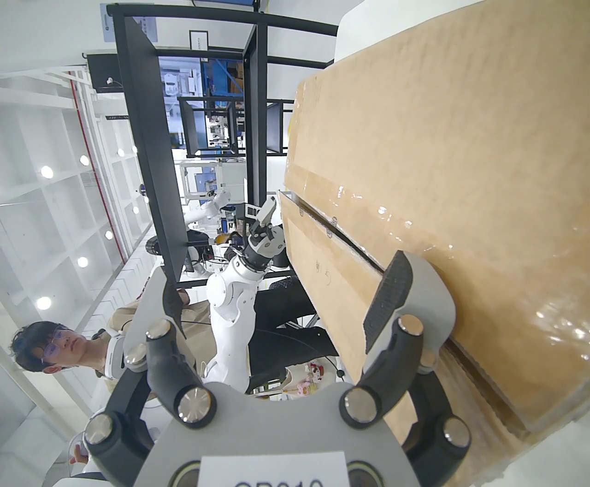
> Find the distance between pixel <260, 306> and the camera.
848 millimetres
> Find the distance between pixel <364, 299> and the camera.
152 millimetres
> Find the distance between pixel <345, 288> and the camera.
171 millimetres
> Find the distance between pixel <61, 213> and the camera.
3519 millimetres
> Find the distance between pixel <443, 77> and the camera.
82 millimetres
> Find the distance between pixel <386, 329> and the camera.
76 millimetres
